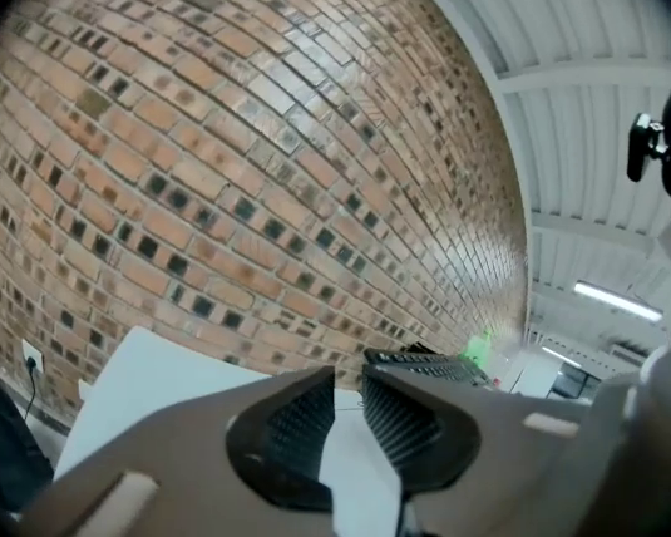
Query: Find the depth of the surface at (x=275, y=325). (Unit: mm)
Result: I'd estimate 482 millimeters.
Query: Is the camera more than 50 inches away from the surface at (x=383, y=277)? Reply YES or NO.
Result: NO
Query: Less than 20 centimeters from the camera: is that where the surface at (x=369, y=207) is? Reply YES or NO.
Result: NO
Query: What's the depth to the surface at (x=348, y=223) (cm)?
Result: That's 50.3 centimeters.
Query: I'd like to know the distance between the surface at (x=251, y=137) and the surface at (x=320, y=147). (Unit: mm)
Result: It's about 160 millimeters.
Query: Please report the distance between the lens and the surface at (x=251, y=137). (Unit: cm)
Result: Close to 34.7 centimeters.
